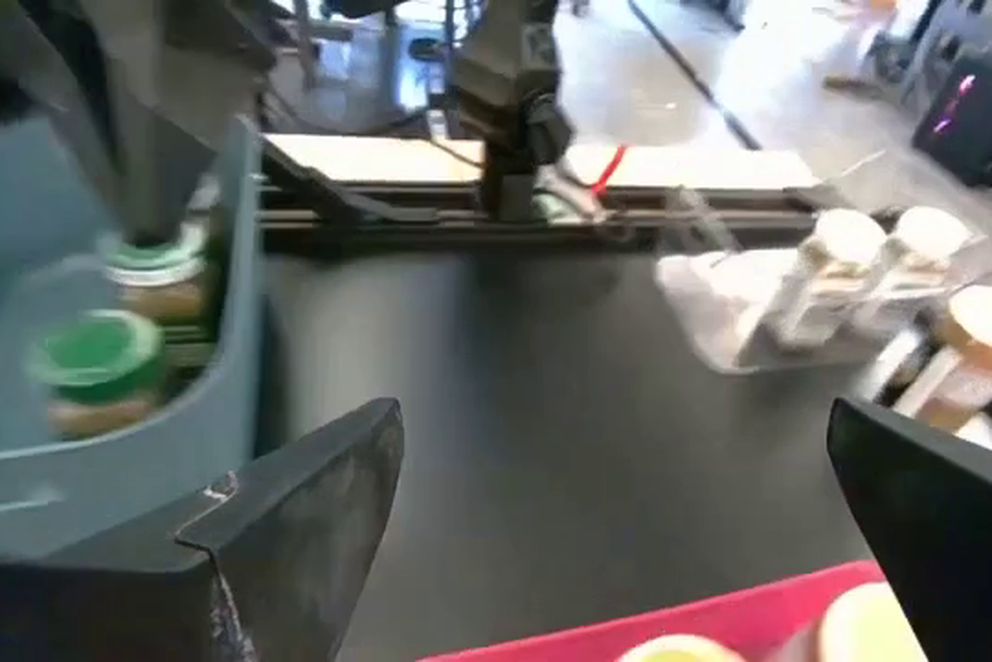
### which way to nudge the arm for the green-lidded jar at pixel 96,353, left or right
Left

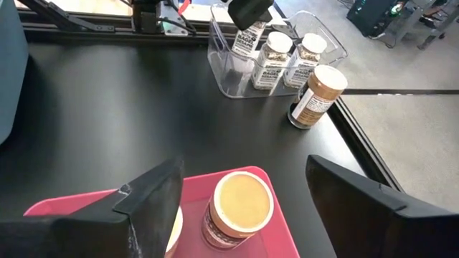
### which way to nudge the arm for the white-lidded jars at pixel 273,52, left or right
Right

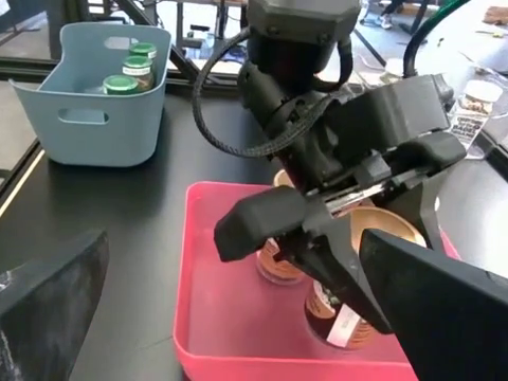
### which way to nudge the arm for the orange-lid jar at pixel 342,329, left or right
Right

